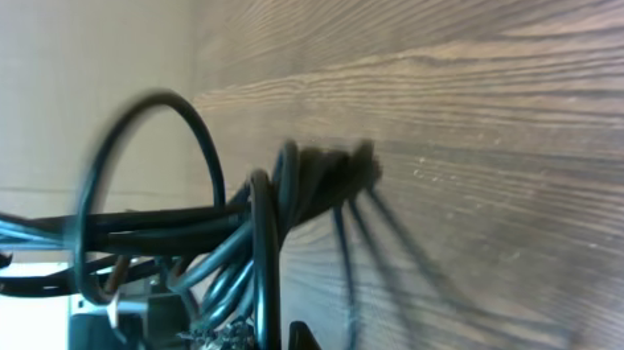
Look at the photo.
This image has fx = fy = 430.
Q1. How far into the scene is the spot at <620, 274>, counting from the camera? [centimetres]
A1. 21.4 centimetres.

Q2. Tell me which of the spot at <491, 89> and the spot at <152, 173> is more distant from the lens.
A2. The spot at <152, 173>.

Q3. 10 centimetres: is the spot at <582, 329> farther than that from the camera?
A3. Yes.

